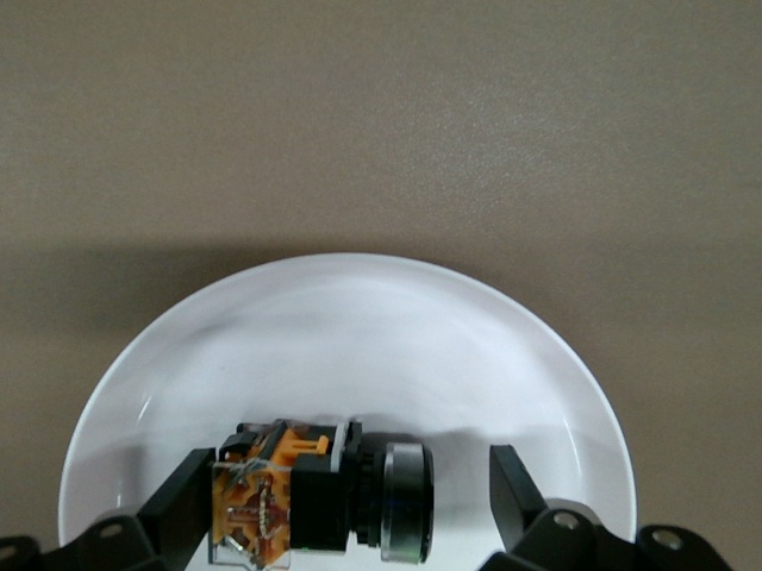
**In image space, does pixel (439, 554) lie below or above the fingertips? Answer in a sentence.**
Pixel (439, 554) appears below the fingertips in the picture.

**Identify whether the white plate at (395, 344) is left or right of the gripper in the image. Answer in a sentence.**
To grasp the white plate at (395, 344), the jaws have to slide right.

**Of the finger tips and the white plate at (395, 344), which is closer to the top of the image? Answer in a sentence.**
The white plate at (395, 344) is closer to the top edge than the finger tips.

